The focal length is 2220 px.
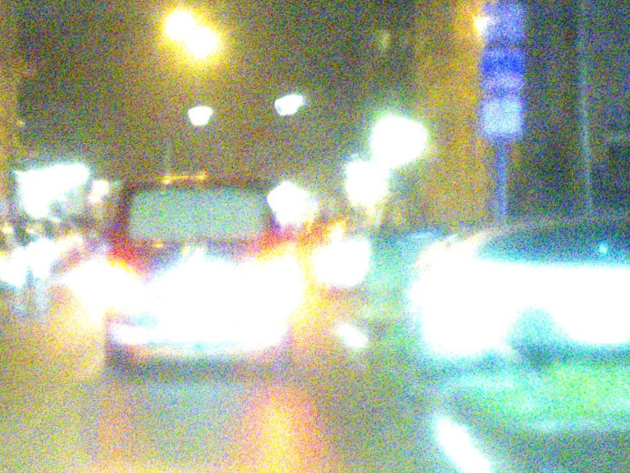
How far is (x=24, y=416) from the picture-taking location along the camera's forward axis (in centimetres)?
1719

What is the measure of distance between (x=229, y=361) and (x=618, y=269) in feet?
13.0

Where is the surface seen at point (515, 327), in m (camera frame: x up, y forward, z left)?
(-0.88, 21.67, -1.95)

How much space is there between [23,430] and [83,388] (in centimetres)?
387

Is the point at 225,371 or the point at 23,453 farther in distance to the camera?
the point at 225,371

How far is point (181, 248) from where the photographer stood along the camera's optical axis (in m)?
20.7

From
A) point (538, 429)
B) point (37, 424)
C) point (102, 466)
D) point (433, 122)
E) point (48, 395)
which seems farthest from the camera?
point (433, 122)

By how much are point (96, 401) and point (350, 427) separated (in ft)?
9.83

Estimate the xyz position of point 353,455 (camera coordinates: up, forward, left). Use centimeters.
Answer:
(-147, 1497, -26)

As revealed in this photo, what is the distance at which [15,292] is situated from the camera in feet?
134

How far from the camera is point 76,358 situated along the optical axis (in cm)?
2345

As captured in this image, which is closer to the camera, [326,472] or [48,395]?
[326,472]

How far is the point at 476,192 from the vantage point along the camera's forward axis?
5520 cm

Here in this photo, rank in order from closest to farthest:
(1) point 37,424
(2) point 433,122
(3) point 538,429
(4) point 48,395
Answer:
(3) point 538,429, (1) point 37,424, (4) point 48,395, (2) point 433,122

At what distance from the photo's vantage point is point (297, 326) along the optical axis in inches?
818

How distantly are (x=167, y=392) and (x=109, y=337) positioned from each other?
739 mm

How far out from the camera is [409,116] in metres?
65.2

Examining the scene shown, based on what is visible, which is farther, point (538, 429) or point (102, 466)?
point (538, 429)

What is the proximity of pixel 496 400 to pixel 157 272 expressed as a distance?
4384 millimetres

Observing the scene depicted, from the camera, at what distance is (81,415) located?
1706cm

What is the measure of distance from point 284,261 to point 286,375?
1.06 metres

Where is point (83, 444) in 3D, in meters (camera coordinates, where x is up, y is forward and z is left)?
(-1.41, 15.06, 1.57)

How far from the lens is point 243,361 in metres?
20.7
